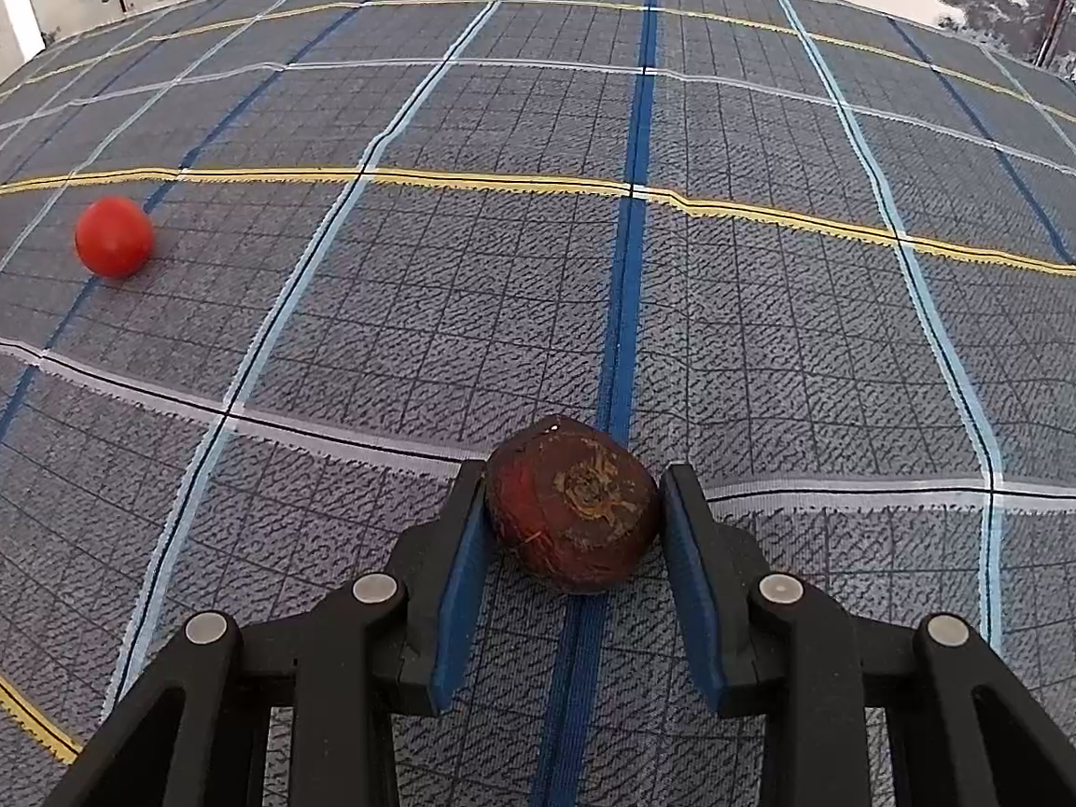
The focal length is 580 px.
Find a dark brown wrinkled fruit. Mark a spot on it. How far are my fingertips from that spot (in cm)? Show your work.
Where the fingertips would meet: at (582, 492), depth: about 12.9 cm
Dark brown wrinkled fruit: at (573, 514), depth: about 10.0 cm
Ahead = object depth - fingertip depth = 10.0 - 12.9 = -2.9 cm
Right of the fingertips: about -0.2 cm
Down from the fingertips: about -0.4 cm
Total distance = sqrt(ahead^2 + right^2 + down^2) = sqrt((-2.9)^2 + (-0.2)^2 + (-0.4)^2) = 2.9 cm
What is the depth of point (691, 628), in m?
0.080
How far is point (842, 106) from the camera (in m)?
0.257
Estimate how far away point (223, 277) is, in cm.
17.0
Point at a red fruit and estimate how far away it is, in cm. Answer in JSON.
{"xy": [113, 236], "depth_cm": 15.7}
